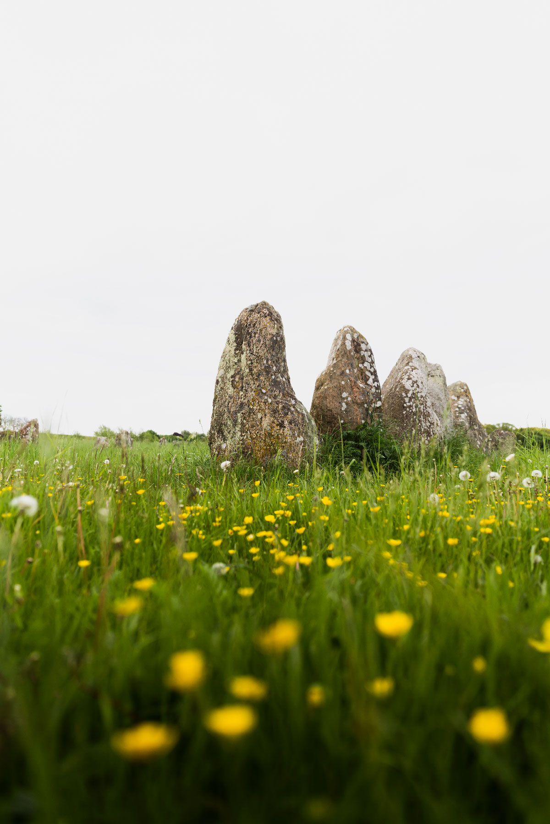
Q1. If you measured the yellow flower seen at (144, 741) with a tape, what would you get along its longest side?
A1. about 2.4 cm

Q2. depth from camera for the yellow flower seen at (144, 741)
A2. about 19.1 cm

